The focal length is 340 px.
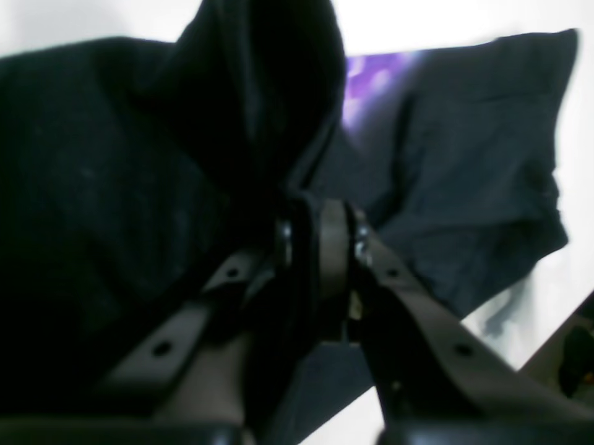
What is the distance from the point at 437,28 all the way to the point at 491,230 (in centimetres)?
16.6

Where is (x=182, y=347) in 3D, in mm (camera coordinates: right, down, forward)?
(-21, 23, 63)

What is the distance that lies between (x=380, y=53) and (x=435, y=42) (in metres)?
0.060

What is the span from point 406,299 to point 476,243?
226mm

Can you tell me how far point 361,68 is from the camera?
212 millimetres

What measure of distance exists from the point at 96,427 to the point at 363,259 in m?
0.066

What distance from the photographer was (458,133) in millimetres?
258

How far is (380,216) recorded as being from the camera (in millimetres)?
205

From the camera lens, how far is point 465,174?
0.259m

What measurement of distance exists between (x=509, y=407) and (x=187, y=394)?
5.0 centimetres

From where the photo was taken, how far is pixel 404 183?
0.696ft

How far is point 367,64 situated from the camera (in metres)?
0.215

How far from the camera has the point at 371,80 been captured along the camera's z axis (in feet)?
0.710

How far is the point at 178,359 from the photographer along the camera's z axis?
6.0 centimetres

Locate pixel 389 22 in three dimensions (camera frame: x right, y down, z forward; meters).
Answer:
(0.064, -0.137, 0.227)

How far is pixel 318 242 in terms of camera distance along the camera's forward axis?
0.311 feet

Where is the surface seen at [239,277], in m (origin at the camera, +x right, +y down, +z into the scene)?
(-0.014, 0.014, 0.085)
